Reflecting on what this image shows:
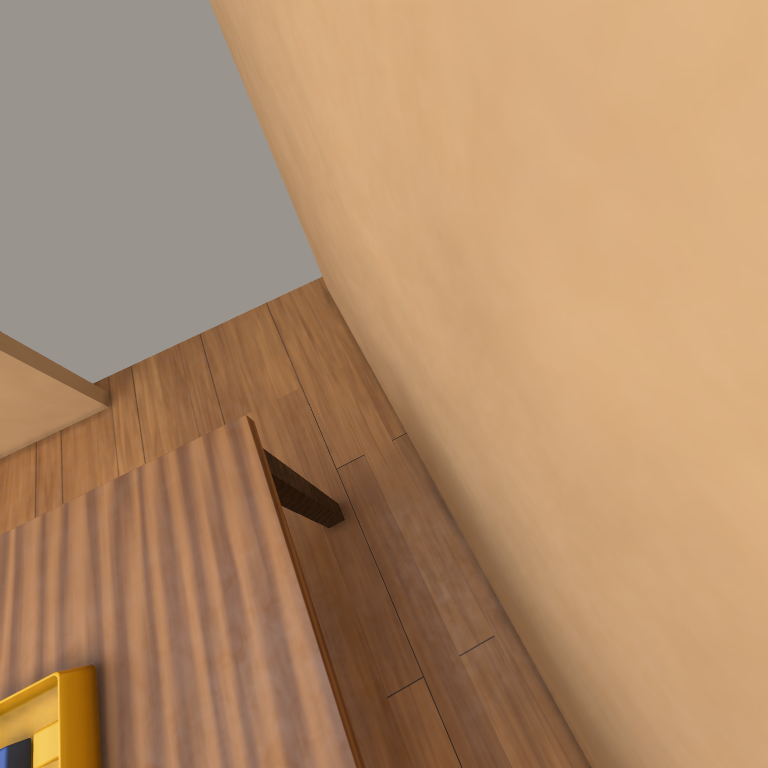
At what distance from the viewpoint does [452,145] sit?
9.58 inches

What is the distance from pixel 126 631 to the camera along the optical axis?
0.638 m

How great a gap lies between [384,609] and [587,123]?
57.52 inches

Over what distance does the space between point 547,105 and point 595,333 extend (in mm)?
108

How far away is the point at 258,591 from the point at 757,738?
24.08 inches

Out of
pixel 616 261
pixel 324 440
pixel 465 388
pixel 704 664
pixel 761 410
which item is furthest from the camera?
pixel 324 440

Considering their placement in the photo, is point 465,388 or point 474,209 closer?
point 474,209

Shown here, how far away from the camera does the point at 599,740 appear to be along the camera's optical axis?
2.447ft

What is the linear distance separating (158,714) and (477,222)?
80.3 cm

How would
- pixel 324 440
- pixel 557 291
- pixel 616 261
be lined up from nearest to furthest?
pixel 616 261 < pixel 557 291 < pixel 324 440

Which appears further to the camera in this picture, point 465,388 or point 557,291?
point 465,388

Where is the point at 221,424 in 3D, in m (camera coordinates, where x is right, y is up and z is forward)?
(-0.753, -0.188, 1.755)

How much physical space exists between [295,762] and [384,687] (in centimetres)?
82.3

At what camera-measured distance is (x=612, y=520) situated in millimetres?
277

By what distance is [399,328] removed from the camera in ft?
2.265

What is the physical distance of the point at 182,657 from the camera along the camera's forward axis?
23.93 inches

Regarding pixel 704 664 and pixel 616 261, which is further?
pixel 704 664

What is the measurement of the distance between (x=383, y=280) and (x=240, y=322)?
161.1cm

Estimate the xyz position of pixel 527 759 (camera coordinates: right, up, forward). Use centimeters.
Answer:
(41.1, -107.4, 108.3)

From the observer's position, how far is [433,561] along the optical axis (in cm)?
135.6

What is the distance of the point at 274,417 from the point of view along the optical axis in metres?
1.730

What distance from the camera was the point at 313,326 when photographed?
1.944 meters

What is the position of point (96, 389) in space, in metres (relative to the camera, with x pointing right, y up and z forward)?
(-1.420, -0.027, 1.870)
